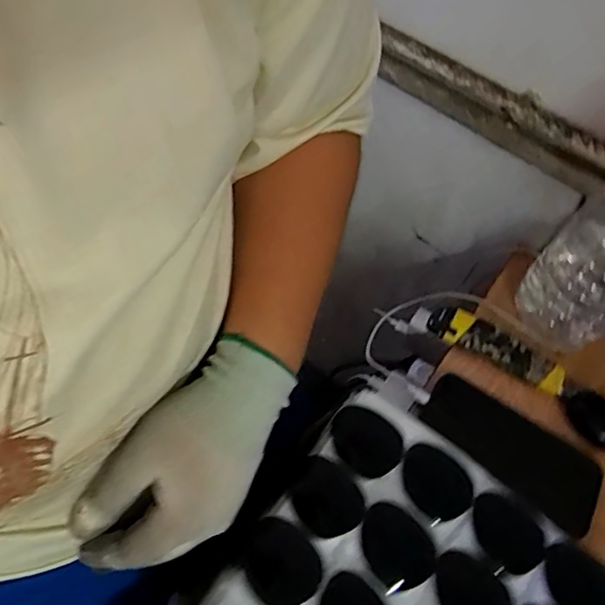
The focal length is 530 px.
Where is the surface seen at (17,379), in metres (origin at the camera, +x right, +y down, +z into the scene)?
(-0.126, 0.034, 0.229)

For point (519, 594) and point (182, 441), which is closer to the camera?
point (182, 441)

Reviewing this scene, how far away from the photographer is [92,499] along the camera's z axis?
11.38 inches

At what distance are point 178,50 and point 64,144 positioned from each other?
0.188 feet

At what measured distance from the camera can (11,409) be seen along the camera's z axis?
9.02 inches

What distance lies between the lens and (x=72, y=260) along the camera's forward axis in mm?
227

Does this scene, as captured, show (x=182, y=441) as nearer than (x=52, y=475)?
No

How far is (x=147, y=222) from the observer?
0.24 metres

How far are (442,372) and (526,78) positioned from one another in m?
0.31

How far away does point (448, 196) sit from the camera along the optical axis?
0.68 metres

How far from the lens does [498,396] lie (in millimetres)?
523

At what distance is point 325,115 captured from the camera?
33.8cm

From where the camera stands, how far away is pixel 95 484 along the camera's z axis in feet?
0.96

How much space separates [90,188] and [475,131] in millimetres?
475

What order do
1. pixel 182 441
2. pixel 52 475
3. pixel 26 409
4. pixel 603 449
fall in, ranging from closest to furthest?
pixel 26 409 < pixel 52 475 < pixel 182 441 < pixel 603 449

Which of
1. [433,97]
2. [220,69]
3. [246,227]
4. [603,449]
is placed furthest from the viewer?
[433,97]

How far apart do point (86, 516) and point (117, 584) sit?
0.13 m

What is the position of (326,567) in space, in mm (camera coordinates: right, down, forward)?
(15, 170, 336)

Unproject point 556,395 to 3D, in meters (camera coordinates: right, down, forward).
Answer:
(0.257, 0.094, 0.538)

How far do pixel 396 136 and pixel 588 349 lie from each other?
34.0 cm

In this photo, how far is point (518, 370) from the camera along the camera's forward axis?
0.54 m

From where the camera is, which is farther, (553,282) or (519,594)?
(553,282)

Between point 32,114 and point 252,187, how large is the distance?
0.560 ft
